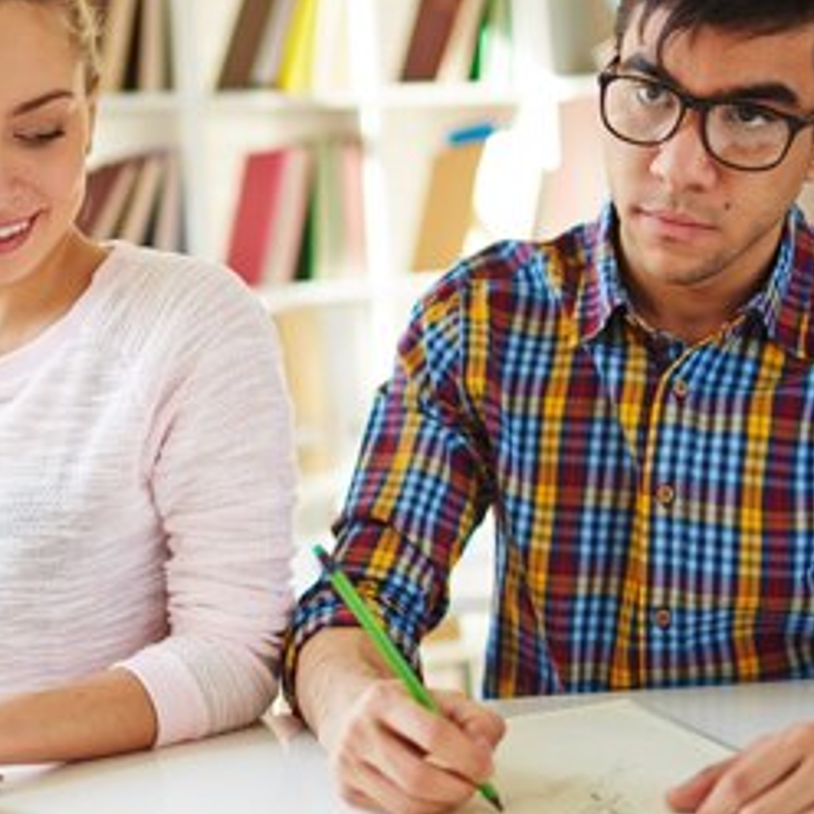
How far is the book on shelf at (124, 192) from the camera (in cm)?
392.8
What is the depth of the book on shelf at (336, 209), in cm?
425.4
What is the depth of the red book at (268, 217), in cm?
412.5
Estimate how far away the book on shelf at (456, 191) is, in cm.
439.1
